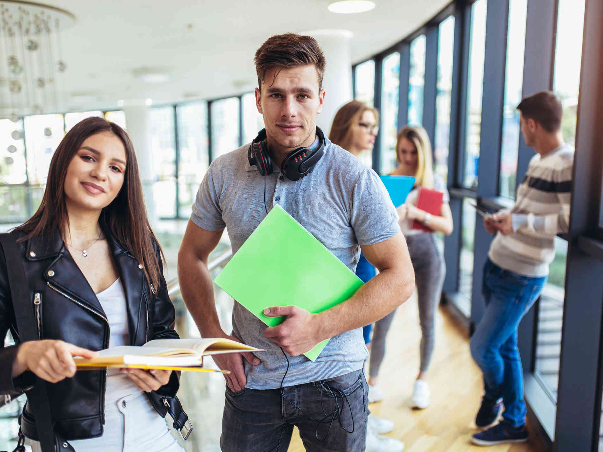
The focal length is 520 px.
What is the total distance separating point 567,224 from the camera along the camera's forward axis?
224 cm

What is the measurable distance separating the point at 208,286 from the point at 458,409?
2.15 meters

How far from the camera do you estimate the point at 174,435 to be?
1959 millimetres

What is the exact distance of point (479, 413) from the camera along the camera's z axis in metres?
2.78

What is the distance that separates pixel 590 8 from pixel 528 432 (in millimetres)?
2047

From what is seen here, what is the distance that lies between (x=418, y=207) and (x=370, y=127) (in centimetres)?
61

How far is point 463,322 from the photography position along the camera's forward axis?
4.43 meters

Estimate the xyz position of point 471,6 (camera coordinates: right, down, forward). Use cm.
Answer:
(143, -185, 439)

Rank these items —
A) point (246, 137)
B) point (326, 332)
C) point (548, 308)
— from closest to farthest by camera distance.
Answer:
point (326, 332)
point (548, 308)
point (246, 137)

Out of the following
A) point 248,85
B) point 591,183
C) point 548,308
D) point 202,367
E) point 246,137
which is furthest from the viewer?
point 246,137

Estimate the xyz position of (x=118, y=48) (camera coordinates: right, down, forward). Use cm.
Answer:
(-235, -229, 680)

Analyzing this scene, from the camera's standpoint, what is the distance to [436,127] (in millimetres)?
5538

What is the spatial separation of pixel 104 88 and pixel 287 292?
10.5m

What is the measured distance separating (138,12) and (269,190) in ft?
14.7

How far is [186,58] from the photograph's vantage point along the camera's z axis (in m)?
7.68

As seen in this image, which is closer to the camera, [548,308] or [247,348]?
[247,348]

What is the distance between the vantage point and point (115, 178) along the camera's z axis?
1.29 metres

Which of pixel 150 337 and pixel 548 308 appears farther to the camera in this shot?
pixel 548 308

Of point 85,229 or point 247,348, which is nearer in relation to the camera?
point 247,348

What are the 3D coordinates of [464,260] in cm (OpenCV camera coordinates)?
(158, 33, 505)

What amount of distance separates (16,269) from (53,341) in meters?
0.22

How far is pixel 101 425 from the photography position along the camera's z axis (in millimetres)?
1170

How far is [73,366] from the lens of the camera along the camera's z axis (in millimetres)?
933
